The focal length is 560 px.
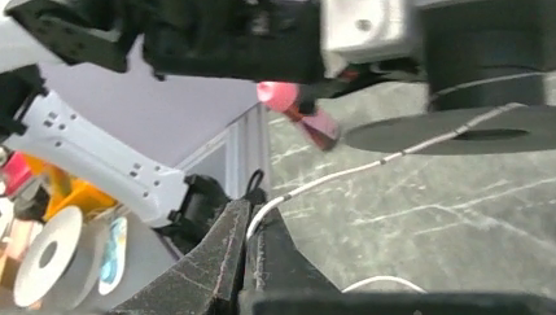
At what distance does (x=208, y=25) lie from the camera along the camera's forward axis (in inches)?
12.94

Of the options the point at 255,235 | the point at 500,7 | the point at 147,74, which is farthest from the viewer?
the point at 147,74

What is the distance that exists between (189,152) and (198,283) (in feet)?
3.139

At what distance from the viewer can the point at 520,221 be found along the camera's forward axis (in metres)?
0.522

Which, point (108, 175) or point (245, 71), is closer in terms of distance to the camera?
point (245, 71)

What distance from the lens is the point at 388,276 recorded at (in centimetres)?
58.8

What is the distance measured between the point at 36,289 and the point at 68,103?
0.341 meters

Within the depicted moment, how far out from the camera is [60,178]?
1147 mm

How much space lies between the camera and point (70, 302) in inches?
40.08

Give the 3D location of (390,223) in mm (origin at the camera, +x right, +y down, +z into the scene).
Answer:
(125, 73, 626)

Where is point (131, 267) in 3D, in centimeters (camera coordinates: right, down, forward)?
(-24.8, 18.6, 95.6)

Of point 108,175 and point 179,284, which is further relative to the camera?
point 108,175

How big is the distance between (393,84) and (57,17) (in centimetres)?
49.5

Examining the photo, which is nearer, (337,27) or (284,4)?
(337,27)

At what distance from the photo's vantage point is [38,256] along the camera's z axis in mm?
1069

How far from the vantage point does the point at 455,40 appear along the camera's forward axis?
37.2 cm

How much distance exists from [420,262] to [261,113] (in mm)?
448

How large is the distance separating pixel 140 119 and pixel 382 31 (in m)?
0.747

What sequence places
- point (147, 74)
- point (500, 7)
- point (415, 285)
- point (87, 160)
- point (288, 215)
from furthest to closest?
point (147, 74)
point (288, 215)
point (87, 160)
point (415, 285)
point (500, 7)

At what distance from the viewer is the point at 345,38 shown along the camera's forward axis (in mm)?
295

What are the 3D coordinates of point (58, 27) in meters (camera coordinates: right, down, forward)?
(-0.141, -0.083, 0.357)

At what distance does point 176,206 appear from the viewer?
0.652m

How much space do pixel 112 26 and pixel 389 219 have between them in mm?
391
